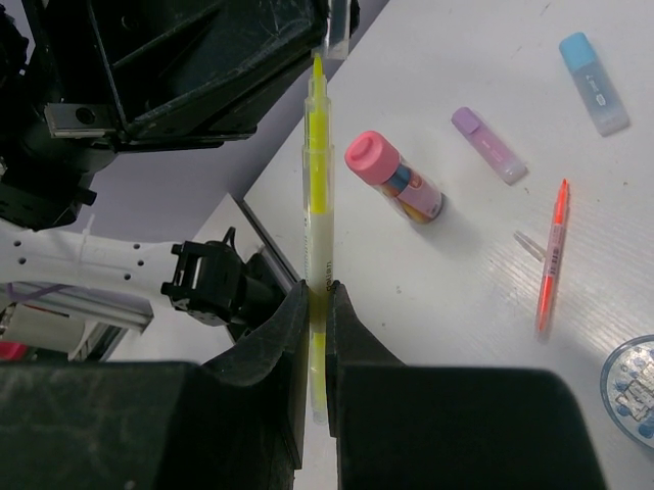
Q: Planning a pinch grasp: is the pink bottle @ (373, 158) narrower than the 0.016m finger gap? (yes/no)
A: No
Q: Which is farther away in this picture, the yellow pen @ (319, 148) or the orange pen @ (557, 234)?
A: The orange pen
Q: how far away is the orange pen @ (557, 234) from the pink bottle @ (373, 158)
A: 0.170m
